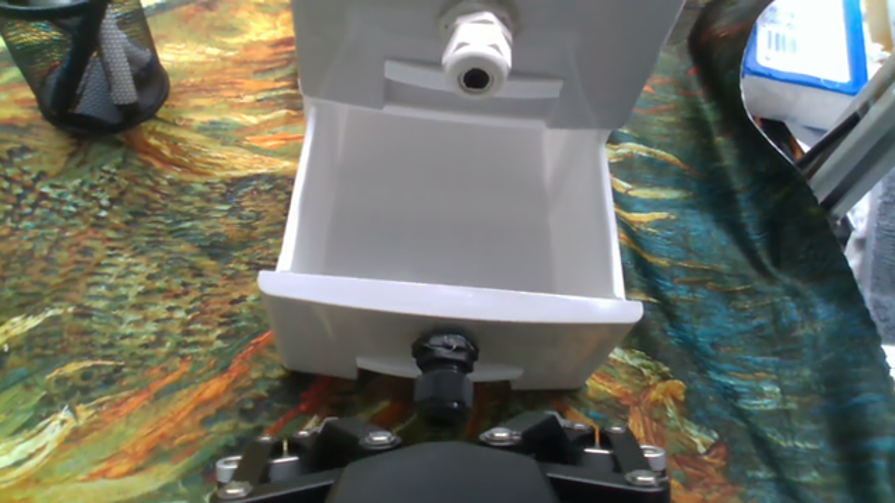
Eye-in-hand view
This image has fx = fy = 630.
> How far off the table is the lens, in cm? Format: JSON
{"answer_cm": 32.2}
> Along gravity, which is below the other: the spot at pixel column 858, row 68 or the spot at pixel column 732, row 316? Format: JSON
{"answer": "spot at pixel column 732, row 316"}
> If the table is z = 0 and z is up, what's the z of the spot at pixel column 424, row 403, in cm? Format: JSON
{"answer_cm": 7.0}
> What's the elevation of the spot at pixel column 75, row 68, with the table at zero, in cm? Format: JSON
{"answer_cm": 4.1}
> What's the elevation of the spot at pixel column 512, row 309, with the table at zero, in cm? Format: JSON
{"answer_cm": 8.8}
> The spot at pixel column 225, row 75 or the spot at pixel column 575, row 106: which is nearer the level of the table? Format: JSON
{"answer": "spot at pixel column 225, row 75"}
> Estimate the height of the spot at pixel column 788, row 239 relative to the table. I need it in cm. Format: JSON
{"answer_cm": 1.9}
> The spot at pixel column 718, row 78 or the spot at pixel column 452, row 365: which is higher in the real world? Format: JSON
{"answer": "spot at pixel column 452, row 365"}
